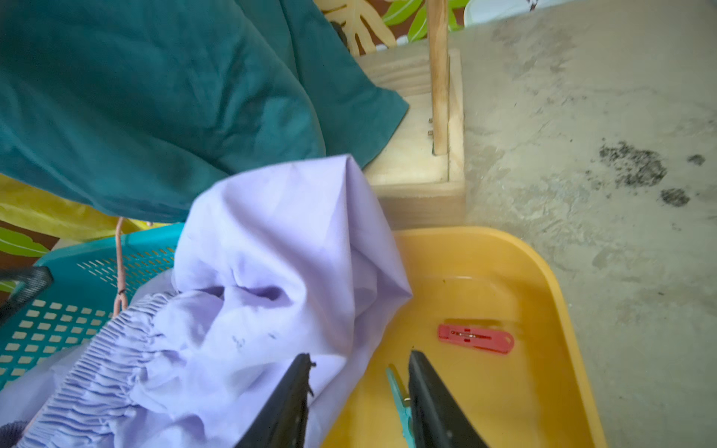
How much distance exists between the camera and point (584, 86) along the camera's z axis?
31.8 centimetres

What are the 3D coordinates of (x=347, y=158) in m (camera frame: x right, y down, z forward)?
(-0.005, -0.029, 0.120)

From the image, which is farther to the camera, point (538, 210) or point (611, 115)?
point (611, 115)

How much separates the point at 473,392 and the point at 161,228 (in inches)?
12.26

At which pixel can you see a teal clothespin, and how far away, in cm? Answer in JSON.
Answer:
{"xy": [397, 396], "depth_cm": 20.7}

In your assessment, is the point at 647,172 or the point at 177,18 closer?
the point at 177,18

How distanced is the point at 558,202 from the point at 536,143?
3.19 inches

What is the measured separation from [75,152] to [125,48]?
0.06 m

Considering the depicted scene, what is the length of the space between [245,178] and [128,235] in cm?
23.1

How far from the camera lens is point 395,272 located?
15.4 centimetres

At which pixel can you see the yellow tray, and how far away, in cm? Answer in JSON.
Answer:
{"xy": [542, 271], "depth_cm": 17.0}

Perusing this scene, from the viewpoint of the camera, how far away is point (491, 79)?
0.37 m

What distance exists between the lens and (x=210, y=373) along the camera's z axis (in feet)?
0.42

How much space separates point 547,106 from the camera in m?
0.32

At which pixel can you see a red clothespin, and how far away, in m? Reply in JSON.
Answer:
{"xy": [475, 339], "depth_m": 0.207}

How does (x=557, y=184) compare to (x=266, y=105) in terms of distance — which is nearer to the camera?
(x=266, y=105)

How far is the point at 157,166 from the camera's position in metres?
0.15

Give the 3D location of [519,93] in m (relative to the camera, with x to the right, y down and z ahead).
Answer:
(0.222, -0.166, 0.344)

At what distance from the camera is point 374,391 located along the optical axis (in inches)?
8.62

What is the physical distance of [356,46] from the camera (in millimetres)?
552
